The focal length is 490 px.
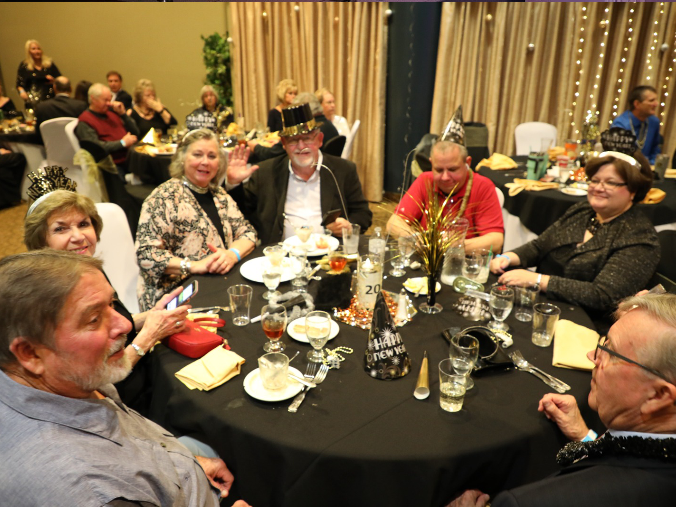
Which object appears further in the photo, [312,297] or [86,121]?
[86,121]

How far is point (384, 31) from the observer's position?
6.28m

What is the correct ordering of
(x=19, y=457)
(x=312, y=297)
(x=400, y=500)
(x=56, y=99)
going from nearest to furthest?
(x=19, y=457) < (x=400, y=500) < (x=312, y=297) < (x=56, y=99)

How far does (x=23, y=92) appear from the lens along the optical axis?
27.1 feet

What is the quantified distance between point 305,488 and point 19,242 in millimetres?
5485

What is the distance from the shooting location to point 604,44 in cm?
583

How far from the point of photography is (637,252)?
232 cm

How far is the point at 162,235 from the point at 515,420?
6.73ft

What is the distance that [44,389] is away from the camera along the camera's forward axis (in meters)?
1.23

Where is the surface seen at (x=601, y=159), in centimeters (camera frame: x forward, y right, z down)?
(242, 130, -46)

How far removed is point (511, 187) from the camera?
13.7 feet

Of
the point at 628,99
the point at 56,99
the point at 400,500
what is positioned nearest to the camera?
the point at 400,500

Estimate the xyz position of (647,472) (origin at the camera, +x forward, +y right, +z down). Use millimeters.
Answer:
(1161, 729, 516)

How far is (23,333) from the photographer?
1.16 m

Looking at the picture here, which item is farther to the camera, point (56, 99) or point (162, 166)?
point (56, 99)

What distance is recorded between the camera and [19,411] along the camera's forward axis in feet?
3.69

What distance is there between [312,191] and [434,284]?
1636 millimetres

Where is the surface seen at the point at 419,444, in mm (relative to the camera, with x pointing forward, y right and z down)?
(1417, 235, 549)

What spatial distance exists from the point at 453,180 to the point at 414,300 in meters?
1.03

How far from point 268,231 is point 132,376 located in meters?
1.70

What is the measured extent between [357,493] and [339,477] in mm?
76

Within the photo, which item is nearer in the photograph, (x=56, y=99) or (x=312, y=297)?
(x=312, y=297)

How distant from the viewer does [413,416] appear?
5.01 feet
